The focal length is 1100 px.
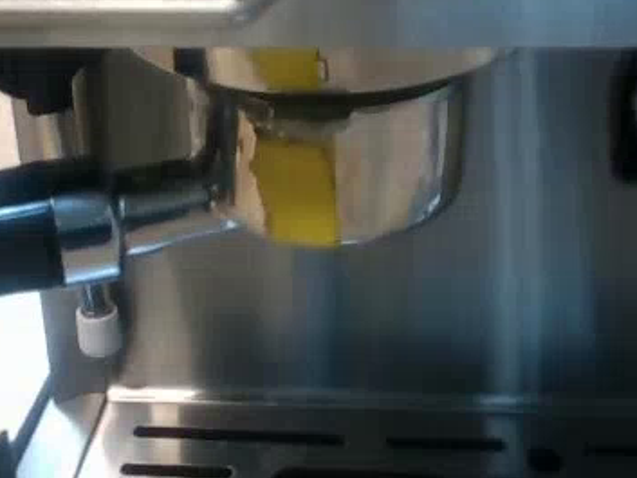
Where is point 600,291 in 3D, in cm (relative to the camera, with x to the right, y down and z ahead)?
(8.4, 1.6, 32.9)

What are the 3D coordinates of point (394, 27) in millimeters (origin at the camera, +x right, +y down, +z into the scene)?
(12, -33, 172)

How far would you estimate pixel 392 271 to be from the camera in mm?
332

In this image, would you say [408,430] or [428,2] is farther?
[408,430]

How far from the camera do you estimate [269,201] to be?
23.2cm

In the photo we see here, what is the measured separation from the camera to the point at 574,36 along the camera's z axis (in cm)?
16.9

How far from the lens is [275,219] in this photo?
23.3 cm

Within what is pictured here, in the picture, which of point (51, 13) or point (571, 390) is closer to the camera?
point (51, 13)

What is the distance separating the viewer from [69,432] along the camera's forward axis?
357 millimetres

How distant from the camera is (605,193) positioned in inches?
12.30

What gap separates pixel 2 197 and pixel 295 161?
2.37 inches

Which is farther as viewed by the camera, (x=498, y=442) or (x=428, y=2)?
(x=498, y=442)

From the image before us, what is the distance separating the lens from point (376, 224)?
0.766ft

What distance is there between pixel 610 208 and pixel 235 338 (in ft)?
0.40

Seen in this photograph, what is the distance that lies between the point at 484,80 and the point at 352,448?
4.74 inches

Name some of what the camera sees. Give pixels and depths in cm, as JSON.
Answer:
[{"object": "machine", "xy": [571, 20], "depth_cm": 16.8}, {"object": "wand", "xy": [92, 323], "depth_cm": 34.1}]

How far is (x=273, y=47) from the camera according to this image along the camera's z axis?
17.6 centimetres

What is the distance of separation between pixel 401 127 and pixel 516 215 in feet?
0.35
